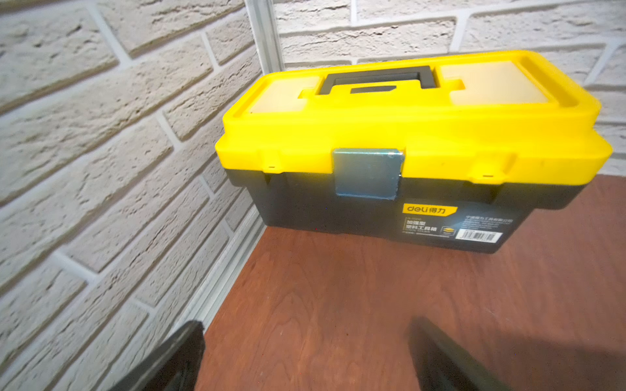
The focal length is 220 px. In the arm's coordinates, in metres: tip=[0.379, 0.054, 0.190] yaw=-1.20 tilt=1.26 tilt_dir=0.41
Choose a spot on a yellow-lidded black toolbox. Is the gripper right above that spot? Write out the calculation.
Yellow-lidded black toolbox: pixel (420, 151)
Going straight down, the gripper lands at: (332, 390)
Error right in the picture ≈ 0.100 m
Error up in the picture ≈ 0.136 m
Picture right, in the arm's axes = (cos(yaw), sin(yaw)) = (cos(-1.20), sin(-1.20)) = (0.362, -0.932)
Picture up, in the arm's axes = (-sin(yaw), cos(yaw)) = (0.932, 0.362)
Move = error right × picture right + error up × picture up = 0.100 × (0.362, -0.932) + 0.136 × (0.932, 0.362) = (0.163, -0.044) m
Goal = tip + move = (0.379, 0.054) + (0.163, -0.044) = (0.542, 0.010) m
Distance to move = √(0.163² + (-0.044)²) = 0.169 m
Lined up (within 0.02 m)? 0.169 ≥ 0.02, so no
